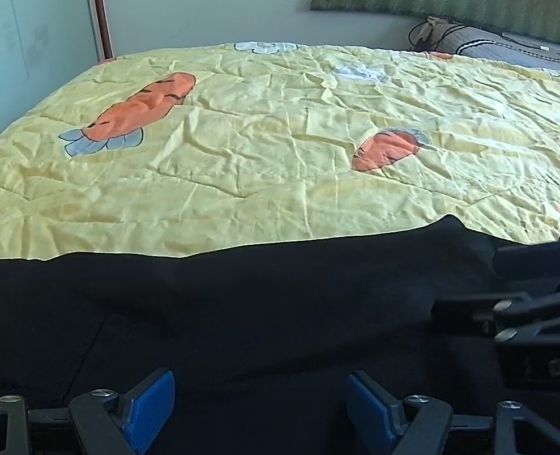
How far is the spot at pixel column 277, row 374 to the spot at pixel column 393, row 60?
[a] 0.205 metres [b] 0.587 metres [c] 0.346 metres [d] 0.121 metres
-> [b] 0.587 metres
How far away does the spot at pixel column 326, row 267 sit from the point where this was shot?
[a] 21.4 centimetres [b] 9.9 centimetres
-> [a] 21.4 centimetres
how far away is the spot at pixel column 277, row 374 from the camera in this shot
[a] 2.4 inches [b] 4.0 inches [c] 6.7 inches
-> [c] 6.7 inches
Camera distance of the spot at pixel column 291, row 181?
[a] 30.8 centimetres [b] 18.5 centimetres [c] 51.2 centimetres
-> [a] 30.8 centimetres
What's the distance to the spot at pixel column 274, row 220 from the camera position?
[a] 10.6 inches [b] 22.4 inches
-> [a] 10.6 inches
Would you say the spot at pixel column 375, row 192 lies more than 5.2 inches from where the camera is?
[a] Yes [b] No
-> [a] Yes
